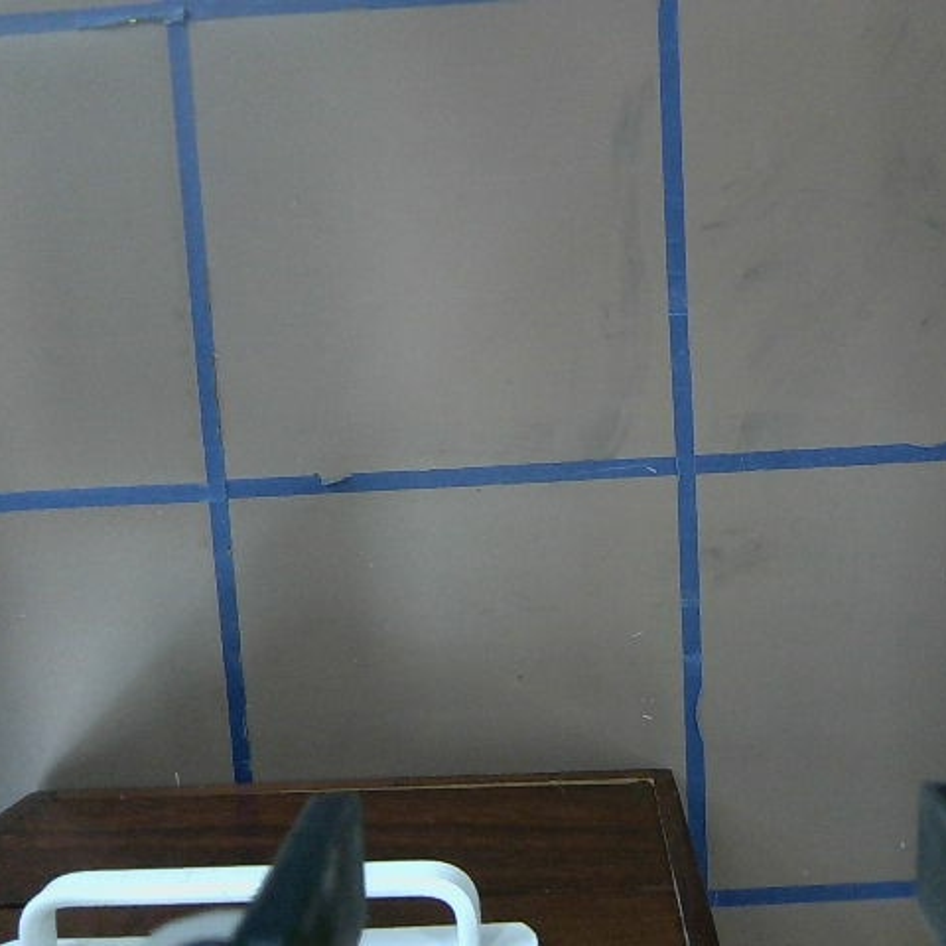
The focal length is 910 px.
Measured at the fingertips, my distance to the white handle at <389, 878> is 200 millimetres.
